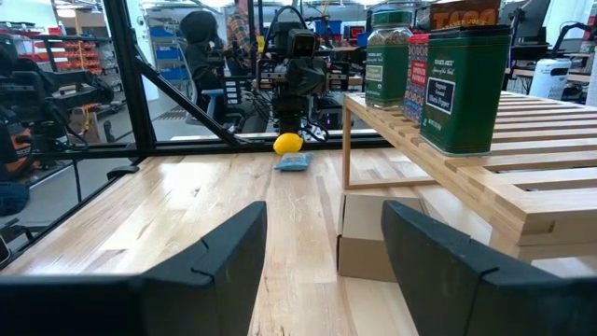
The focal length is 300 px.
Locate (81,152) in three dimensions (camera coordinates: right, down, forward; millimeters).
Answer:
(-546, -43, 754)

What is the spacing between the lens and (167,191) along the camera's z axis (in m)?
0.564

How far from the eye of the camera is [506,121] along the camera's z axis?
293 millimetres

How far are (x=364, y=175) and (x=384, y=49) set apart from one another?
12.04 inches

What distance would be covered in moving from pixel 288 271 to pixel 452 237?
29.9 cm

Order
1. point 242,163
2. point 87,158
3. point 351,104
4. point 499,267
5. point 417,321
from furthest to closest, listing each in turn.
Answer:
point 87,158 → point 242,163 → point 351,104 → point 417,321 → point 499,267

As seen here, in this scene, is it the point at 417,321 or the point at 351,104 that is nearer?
the point at 417,321

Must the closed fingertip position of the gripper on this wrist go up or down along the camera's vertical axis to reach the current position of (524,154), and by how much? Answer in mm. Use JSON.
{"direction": "up", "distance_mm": 29}

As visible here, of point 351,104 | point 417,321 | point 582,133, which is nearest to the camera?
point 417,321

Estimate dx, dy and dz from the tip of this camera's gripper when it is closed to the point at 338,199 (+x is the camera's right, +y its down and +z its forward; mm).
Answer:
(56, 32, 405)

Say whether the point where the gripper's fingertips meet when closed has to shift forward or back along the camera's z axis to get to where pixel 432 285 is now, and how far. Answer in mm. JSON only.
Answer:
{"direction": "back", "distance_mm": 34}

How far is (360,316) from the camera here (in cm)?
29.0

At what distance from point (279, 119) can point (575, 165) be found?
59.7 centimetres

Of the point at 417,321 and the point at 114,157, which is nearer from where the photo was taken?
the point at 417,321

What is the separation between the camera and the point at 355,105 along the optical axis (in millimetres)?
423

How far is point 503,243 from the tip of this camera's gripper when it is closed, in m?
0.103

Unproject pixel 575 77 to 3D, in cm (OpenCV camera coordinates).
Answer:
(226.1, -74.9, 245.3)

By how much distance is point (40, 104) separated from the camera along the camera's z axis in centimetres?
72.7

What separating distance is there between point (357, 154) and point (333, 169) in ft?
0.347

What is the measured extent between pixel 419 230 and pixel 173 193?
0.542 meters

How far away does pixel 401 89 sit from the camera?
1.146ft

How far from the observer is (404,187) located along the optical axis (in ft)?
1.802

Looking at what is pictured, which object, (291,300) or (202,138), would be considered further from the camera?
(202,138)

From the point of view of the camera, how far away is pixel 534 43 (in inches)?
127.68

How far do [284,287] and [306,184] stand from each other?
0.269m

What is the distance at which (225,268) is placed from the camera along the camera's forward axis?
2.46 inches

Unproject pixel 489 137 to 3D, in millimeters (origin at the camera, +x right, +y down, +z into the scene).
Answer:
(129, -22, 203)
